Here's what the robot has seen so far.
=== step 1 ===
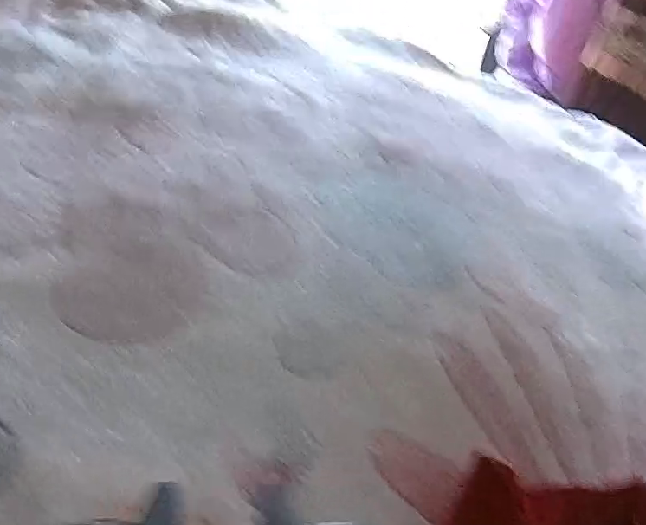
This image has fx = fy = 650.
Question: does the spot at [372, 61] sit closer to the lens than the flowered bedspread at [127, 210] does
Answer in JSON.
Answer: {"result": false}

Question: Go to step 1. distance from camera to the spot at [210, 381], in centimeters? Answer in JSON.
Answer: {"result_cm": 33.8}

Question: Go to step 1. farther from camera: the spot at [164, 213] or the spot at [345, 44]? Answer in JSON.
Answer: {"result": "spot at [345, 44]"}

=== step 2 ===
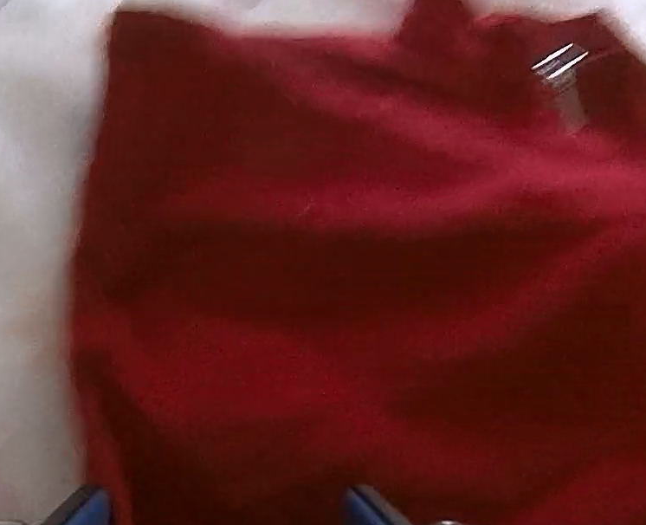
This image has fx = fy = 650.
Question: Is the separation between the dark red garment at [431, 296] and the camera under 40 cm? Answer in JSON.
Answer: {"result": true}

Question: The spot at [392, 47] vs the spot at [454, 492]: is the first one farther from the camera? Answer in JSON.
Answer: {"result": true}

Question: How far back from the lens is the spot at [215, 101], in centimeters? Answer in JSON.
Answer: {"result_cm": 24.4}

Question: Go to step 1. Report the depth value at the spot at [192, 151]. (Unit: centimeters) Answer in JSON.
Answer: {"result_cm": 53.8}

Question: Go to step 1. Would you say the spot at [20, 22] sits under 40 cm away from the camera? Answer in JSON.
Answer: {"result": false}

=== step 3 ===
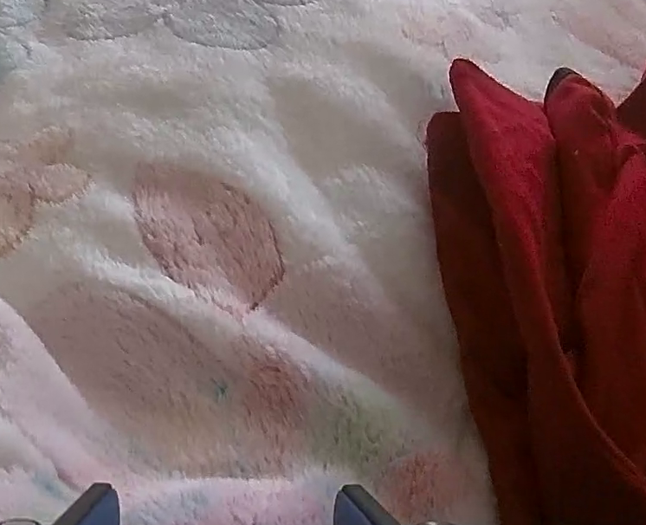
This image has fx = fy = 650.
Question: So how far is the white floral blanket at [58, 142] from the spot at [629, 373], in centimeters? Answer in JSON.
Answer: {"result_cm": 26.0}

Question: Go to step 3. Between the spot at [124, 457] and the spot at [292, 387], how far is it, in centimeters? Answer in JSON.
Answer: {"result_cm": 6.0}

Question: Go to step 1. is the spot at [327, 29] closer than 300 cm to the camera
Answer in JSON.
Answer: {"result": true}

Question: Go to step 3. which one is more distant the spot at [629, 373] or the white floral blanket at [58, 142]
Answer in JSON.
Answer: {"result": "white floral blanket at [58, 142]"}

